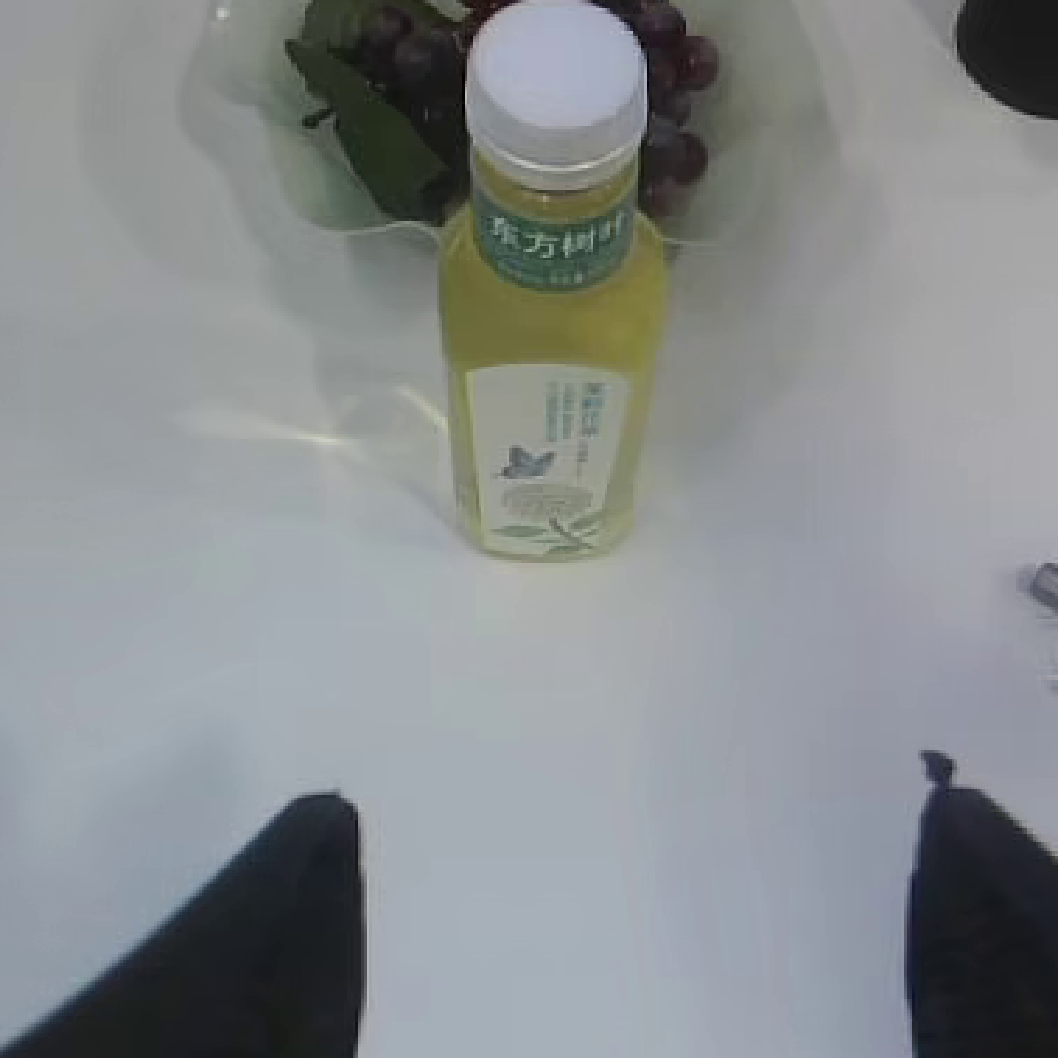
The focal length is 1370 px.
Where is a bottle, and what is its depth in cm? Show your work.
Location: (549, 253)
Edge pixels: (440, 278), (667, 278)
Size in the image = 667 - 440 = 227 px
Real size ≈ 5.9 cm
Distance from the camera = focal length * real size / size in the image = 1370 * 5.9 / 227 = 35.6 cm
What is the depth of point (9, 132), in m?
0.538
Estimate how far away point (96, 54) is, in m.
0.558
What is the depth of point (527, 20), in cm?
30.3
